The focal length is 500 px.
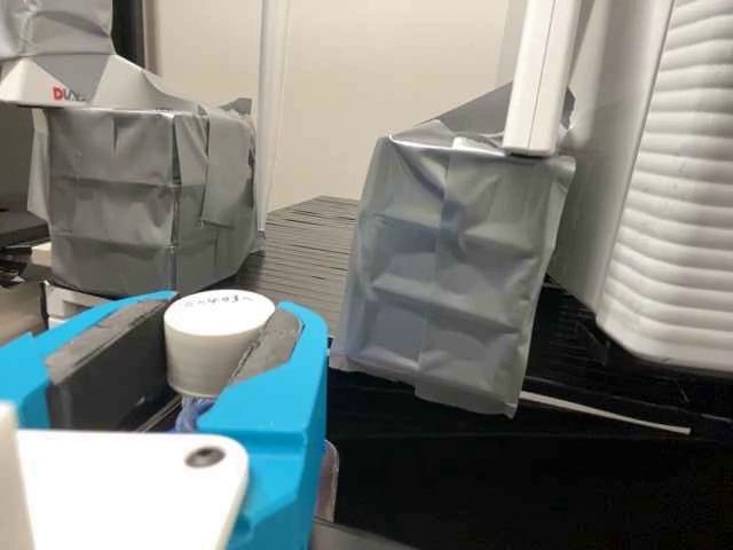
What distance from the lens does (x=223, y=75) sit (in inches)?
41.24

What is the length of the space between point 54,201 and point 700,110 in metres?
0.334

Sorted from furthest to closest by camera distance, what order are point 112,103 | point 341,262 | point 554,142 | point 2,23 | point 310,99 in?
1. point 310,99
2. point 341,262
3. point 112,103
4. point 2,23
5. point 554,142

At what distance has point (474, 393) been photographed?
0.240 m

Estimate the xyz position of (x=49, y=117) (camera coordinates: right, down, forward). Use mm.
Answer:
(-186, -94, 298)

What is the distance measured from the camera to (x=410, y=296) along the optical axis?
0.235m

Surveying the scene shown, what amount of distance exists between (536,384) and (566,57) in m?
0.156

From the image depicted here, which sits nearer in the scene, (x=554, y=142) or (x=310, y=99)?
(x=554, y=142)

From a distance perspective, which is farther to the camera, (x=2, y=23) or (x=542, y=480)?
(x=542, y=480)

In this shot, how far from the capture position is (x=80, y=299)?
0.331m

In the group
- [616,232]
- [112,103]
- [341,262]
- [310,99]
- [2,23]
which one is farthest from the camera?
[310,99]

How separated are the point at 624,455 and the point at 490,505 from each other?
5.11 inches

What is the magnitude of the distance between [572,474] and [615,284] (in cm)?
30.4

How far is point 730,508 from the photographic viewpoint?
1.334ft

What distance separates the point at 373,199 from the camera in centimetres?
22.6

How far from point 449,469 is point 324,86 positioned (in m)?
0.778

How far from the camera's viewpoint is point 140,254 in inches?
11.78

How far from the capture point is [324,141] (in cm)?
101.3

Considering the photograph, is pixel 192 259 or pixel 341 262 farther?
pixel 341 262

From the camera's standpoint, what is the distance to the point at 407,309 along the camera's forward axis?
0.780 feet

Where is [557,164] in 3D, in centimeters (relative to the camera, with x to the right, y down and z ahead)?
(7.6, -4.5, 20.1)

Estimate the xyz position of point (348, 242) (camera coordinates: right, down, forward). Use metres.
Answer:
(-0.019, -0.036, 0.530)

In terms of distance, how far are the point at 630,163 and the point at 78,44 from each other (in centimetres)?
30.3
